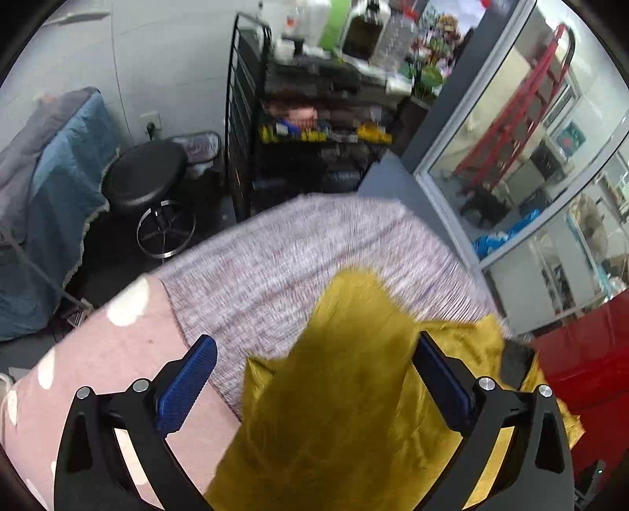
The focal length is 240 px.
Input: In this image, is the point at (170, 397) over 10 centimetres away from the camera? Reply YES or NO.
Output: NO
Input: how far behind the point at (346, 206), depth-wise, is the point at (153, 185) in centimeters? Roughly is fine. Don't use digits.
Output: Thirty centimetres
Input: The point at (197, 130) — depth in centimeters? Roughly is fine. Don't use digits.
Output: Eighty-nine centimetres
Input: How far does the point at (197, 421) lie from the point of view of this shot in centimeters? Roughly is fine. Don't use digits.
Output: Eighteen centimetres
